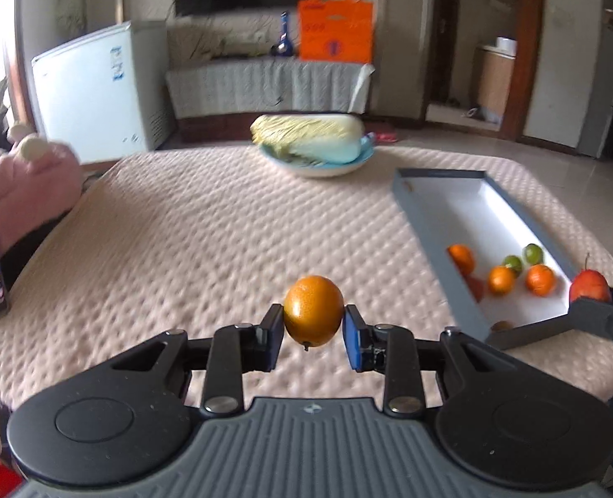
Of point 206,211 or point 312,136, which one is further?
point 312,136

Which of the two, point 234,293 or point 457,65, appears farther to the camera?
point 457,65

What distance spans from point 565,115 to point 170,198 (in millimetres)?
3172

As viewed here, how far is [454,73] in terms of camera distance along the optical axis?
2.806 m

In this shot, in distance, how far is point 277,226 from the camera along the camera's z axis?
1.316 ft

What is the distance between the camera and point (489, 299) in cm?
29.3

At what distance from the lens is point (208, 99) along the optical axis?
5.416ft

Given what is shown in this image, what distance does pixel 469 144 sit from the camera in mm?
2033

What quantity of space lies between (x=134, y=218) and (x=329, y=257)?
0.957 feet

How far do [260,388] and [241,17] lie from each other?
2.217 m

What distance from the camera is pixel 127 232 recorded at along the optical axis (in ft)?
1.265

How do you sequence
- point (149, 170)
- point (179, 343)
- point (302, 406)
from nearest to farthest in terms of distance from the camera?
point (302, 406), point (179, 343), point (149, 170)

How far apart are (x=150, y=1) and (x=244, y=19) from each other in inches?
29.41

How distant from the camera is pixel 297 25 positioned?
1.637 meters

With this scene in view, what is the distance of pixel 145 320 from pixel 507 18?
413.0cm

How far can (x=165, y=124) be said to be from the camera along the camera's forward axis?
1.808 meters

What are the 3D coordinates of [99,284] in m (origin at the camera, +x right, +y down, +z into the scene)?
(-0.247, 0.044, 0.311)

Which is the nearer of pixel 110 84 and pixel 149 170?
pixel 149 170

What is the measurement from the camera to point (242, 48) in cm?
178.8

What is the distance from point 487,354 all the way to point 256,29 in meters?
2.252

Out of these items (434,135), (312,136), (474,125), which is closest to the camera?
(312,136)

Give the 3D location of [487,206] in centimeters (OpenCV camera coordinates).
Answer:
(29.1, -6.7, 44.0)

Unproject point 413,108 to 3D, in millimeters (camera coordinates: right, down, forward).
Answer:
(783, -1028, 2029)
